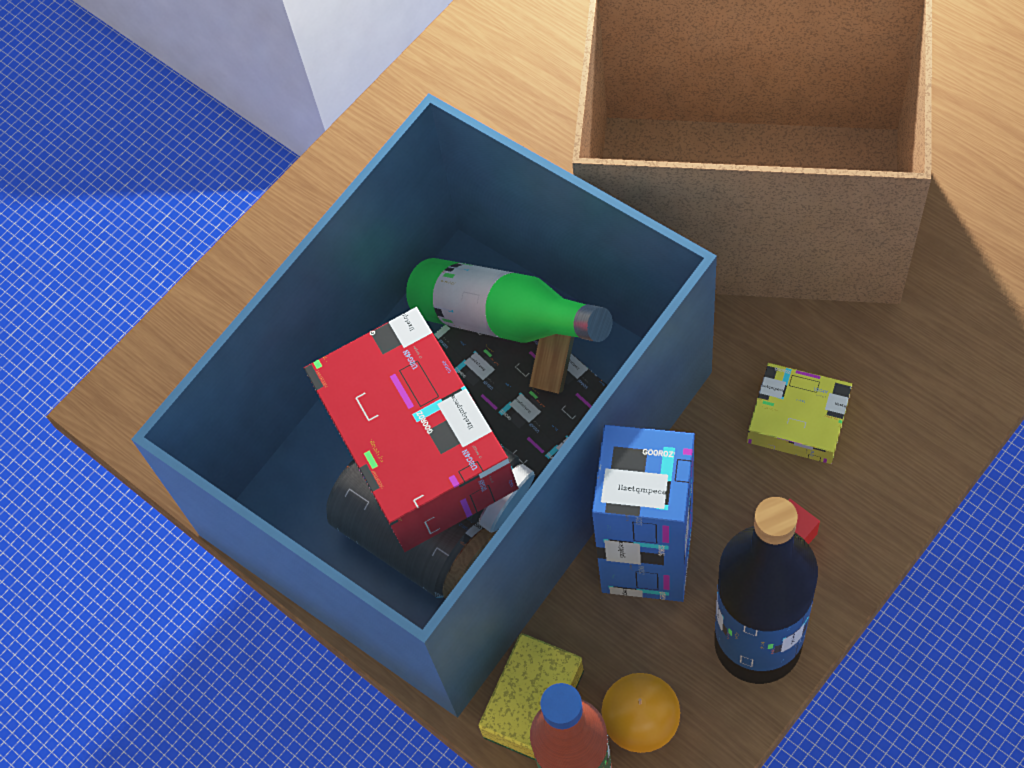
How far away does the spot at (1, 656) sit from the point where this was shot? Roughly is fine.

8 feet.

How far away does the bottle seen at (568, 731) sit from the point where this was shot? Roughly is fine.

4 feet.

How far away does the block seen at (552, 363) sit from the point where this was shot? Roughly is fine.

5 feet.

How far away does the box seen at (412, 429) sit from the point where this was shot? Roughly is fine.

5 feet.

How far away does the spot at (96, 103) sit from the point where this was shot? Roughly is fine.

9 feet.

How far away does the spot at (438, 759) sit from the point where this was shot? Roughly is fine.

7 feet.

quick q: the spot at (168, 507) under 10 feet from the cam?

Yes.

